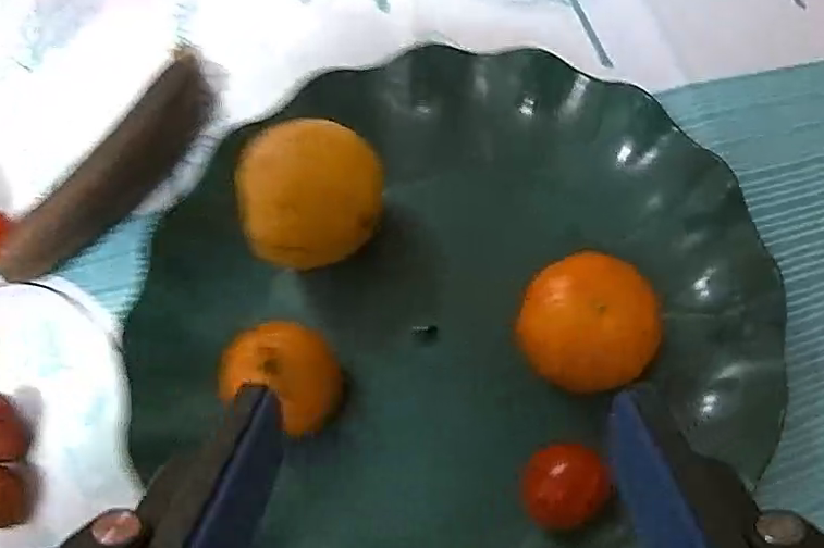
**Question:** Suppose the image is cut in two down the middle and only the left piece is saved. Is the larger orange near <591, 315> in the saved piece?
**Answer:** No.

**Question:** Which way, right or left, should you tell someone standing behind the camera and facing the same way to turn so the red tomato near <566, 487> is straight ahead?
**Answer:** Right.

**Question:** Turning the image 90 degrees clockwise, in which half would the red tomato near <566, 487> land, top or bottom?
**Answer:** Bottom.

